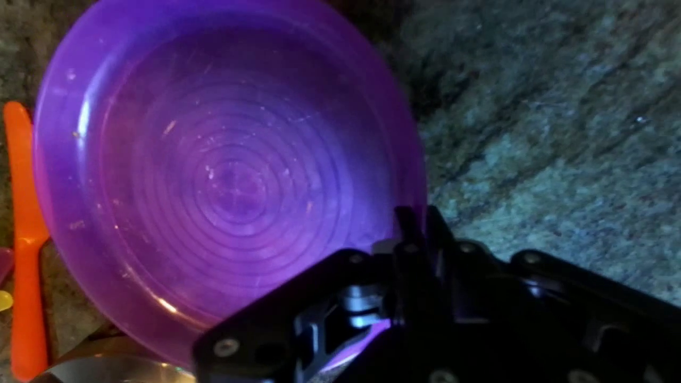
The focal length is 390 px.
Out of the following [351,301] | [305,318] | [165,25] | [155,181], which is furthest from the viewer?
[155,181]

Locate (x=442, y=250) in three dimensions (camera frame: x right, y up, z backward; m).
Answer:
(0.034, -0.020, -0.134)

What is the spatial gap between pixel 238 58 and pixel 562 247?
16.8 centimetres

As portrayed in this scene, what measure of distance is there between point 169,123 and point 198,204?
0.140 ft

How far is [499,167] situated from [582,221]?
0.140 ft

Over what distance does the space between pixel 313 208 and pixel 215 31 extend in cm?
9.2

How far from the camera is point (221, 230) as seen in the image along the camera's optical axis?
20.4cm

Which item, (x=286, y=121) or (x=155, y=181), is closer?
(x=286, y=121)

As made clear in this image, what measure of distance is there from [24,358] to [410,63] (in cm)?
29.1

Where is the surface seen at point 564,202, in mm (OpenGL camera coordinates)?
(95, -4, -169)

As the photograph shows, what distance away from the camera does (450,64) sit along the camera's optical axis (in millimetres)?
162

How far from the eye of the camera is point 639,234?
16.7 cm

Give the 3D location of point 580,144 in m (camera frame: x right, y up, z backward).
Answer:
(0.098, 0.020, -0.162)

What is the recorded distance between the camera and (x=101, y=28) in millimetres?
178

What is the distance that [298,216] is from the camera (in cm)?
19.2

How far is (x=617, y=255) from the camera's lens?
0.560 feet

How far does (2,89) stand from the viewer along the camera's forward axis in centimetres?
20.0

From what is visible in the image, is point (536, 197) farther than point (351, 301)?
Yes

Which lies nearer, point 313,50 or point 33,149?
point 313,50

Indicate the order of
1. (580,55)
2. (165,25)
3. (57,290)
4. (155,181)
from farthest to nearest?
(57,290)
(155,181)
(165,25)
(580,55)

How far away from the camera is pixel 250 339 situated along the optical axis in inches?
3.45

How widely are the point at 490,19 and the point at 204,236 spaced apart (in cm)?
16.9

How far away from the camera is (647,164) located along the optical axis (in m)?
0.16
